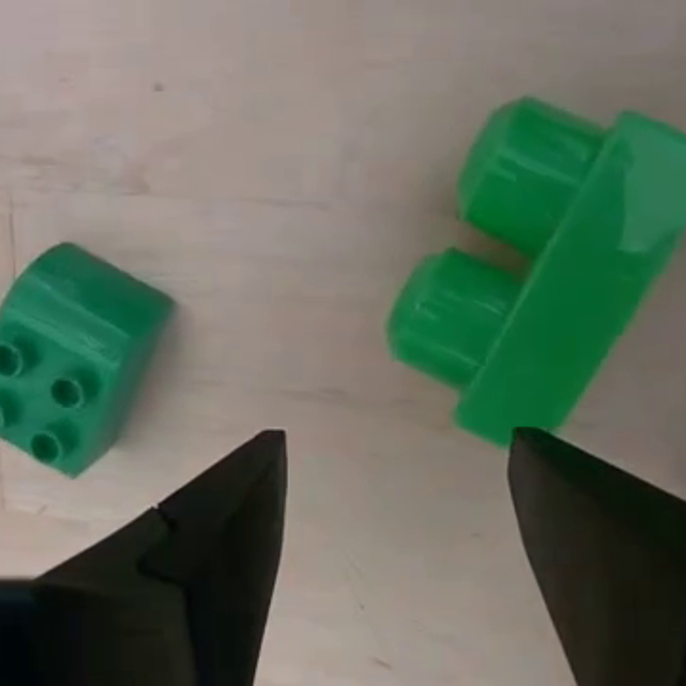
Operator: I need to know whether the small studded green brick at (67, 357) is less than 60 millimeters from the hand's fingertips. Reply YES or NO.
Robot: NO.
